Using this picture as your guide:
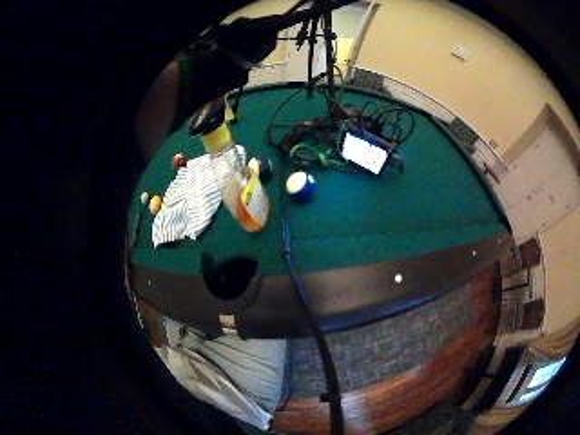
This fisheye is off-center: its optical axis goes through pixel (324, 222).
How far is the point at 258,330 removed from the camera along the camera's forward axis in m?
0.180

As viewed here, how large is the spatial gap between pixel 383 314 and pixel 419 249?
6.75 inches

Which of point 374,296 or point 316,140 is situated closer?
point 374,296

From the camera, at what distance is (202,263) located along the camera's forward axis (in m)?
0.213

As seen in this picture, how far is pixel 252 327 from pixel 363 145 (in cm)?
44.3

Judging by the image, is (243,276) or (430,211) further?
(430,211)

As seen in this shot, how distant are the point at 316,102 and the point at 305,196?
60.8cm

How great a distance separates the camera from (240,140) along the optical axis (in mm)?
368

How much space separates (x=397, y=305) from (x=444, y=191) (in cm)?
41.1

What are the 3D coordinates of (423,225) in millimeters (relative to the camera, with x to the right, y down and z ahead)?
(254, 9, 305)

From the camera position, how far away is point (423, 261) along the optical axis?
0.854 feet

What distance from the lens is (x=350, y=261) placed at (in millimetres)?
253

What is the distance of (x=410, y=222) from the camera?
0.305 metres

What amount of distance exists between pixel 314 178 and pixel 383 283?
0.911 feet

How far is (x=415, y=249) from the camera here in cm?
27.8

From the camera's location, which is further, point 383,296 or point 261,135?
point 261,135

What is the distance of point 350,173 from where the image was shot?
347mm

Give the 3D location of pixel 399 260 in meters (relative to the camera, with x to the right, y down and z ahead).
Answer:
(0.158, 0.079, 0.260)

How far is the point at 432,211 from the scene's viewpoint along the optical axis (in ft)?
1.071

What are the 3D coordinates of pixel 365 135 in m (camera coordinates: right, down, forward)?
(0.092, -0.198, 0.270)

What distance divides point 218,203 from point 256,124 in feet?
1.189
